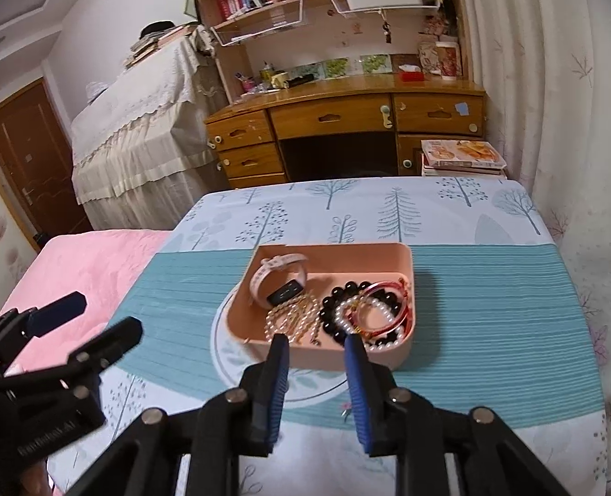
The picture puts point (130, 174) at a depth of 138.7 cm.
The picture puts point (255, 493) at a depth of 16.5 cm.
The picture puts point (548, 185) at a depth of 42.2 cm.
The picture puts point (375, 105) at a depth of 91.0 cm.
